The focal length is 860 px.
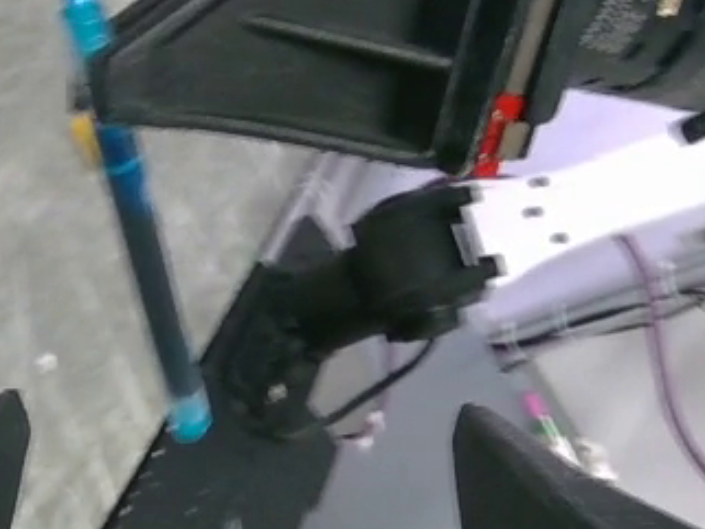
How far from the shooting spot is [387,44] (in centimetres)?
19.3

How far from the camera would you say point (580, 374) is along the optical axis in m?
1.048

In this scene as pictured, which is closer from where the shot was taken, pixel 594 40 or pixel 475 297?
pixel 594 40

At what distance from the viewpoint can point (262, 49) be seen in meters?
0.181

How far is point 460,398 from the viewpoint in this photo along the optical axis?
2.605 feet

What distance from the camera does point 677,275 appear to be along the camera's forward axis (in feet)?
2.725

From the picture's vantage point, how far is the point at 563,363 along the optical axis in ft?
3.417

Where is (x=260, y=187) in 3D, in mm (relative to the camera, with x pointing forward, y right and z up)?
(647, -70, 57)

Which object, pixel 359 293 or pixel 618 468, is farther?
pixel 618 468

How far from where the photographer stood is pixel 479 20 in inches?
7.60

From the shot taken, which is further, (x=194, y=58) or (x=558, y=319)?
(x=558, y=319)

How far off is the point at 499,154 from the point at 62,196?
0.332 m

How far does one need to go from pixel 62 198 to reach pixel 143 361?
0.101 meters

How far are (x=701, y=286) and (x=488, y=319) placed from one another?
20.6cm

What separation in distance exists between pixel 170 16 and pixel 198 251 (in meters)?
0.393

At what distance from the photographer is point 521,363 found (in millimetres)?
912

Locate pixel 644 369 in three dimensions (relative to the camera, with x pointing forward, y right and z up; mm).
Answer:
(1031, 339, -124)

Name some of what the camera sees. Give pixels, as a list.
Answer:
- teal pen [135, 227]
